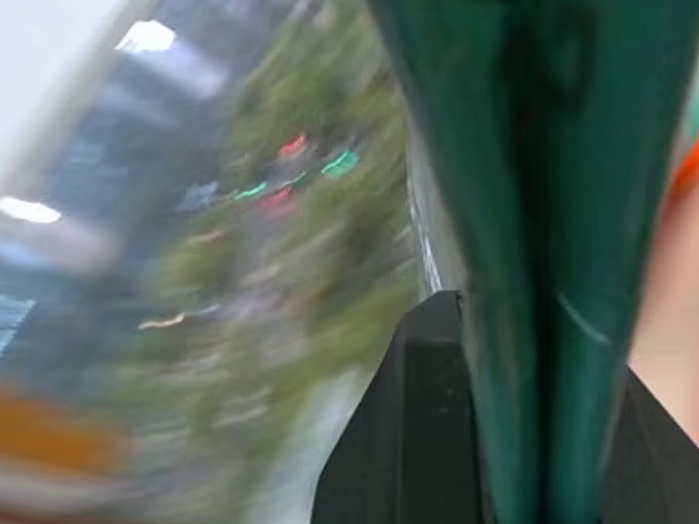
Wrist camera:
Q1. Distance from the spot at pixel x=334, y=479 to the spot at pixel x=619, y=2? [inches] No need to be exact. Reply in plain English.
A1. That's roughly 2 inches.

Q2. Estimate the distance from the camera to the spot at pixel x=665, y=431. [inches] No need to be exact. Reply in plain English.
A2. I'd say 3 inches.

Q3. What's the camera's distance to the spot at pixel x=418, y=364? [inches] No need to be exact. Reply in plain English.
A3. Maybe 3 inches.

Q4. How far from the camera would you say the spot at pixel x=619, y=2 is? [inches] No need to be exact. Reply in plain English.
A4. 2 inches, roughly.

